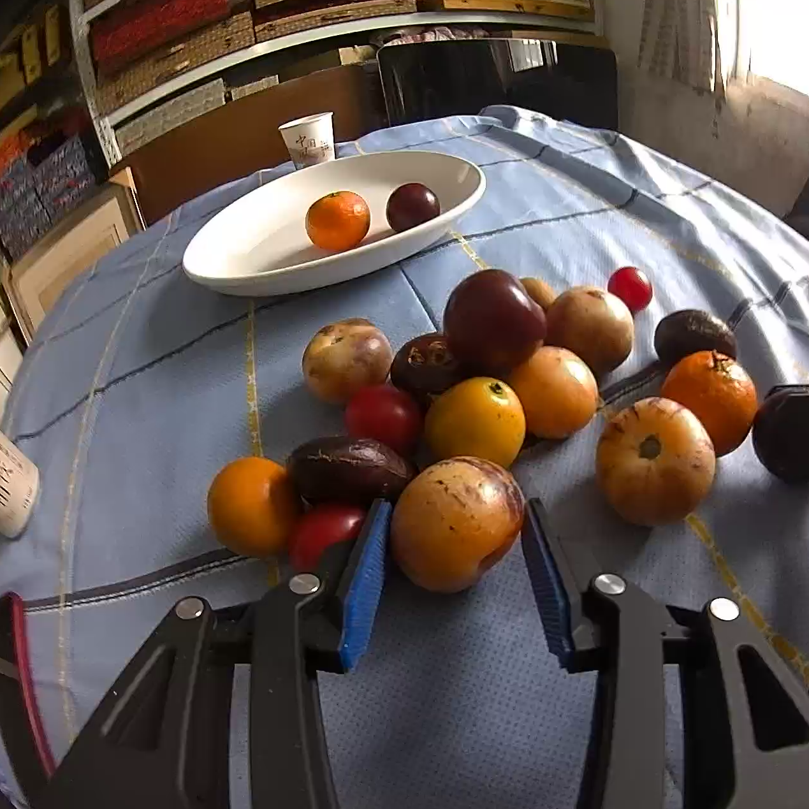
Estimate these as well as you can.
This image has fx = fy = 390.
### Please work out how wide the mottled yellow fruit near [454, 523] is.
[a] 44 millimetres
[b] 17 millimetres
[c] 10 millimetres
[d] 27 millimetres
[a]

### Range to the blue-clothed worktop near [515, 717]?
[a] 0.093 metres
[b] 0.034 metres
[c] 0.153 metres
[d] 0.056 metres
[a]

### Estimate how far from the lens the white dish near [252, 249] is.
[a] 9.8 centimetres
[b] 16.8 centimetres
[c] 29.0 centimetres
[c]

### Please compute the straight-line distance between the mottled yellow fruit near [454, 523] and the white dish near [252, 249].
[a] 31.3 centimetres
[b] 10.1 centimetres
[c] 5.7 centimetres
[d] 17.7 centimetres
[a]

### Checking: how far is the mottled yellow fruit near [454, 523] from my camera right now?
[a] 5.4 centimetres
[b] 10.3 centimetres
[b]

